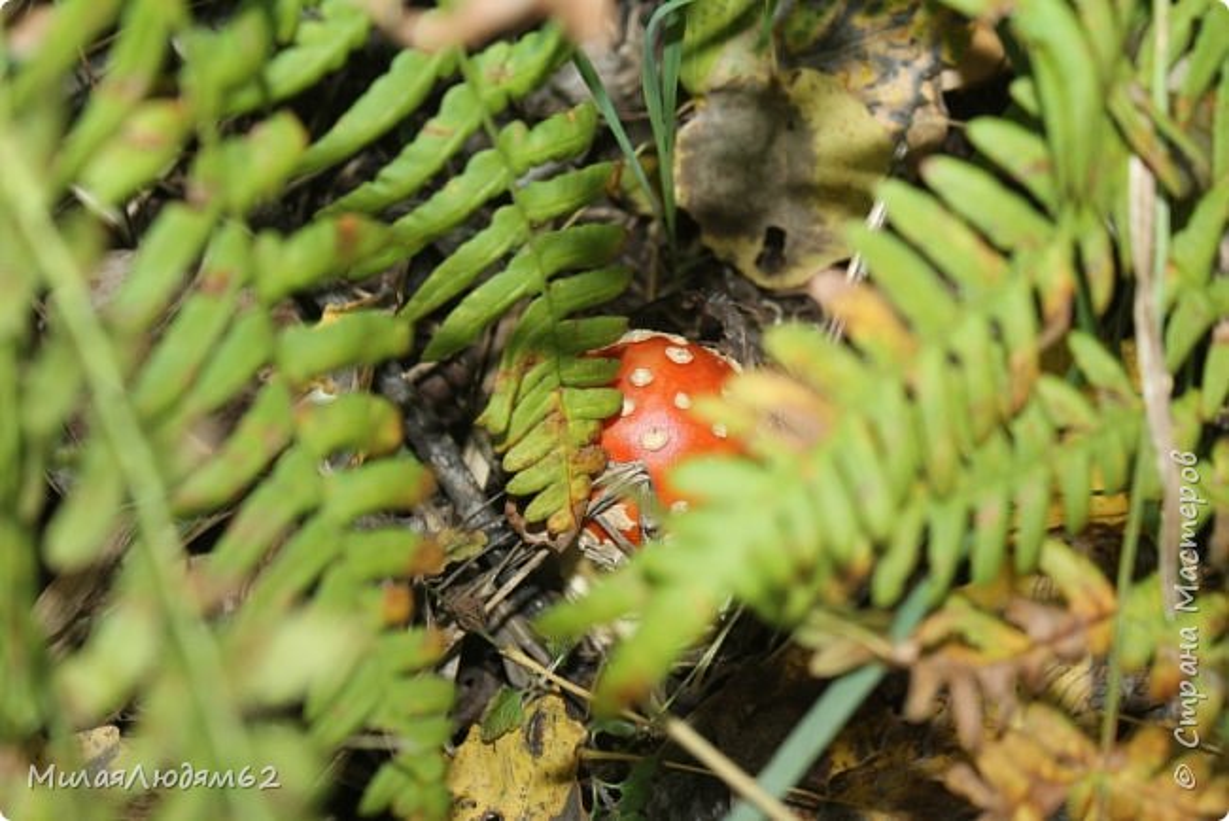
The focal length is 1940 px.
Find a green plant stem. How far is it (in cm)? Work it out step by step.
Position in the image: (615, 127)
Edge pixels: (577, 52), (664, 220)
Size in pixels = √((664 − 577)² + (220 − 52)²) = 189 px
Physical size ≈ 5.0 cm
Depth = focal length × physical size / size in pixels = 1940 × 5.0 / 189 = 51.3 cm
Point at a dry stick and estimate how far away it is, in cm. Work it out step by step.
Position in the image: (1156, 354)
Edge pixels: (1137, 157), (1171, 615)
Size in pixels = √((1171 − 1137)² + (615 − 157)²) = 459 px
Physical size ≈ 9.7 cm
Depth = focal length × physical size / size in pixels = 1940 × 9.7 / 459 = 41.0 cm
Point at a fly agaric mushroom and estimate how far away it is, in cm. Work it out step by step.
Position in the image: (655, 428)
Edge pixels: (605, 562), (685, 339)
Size in pixels = √((685 − 605)² + (562 − 339)²) = 237 px
Physical size ≈ 6.8 cm
Depth = focal length × physical size / size in pixels = 1940 × 6.8 / 237 = 55.7 cm
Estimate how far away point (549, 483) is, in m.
0.536
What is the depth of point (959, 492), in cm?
39.7
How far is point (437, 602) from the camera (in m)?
0.559
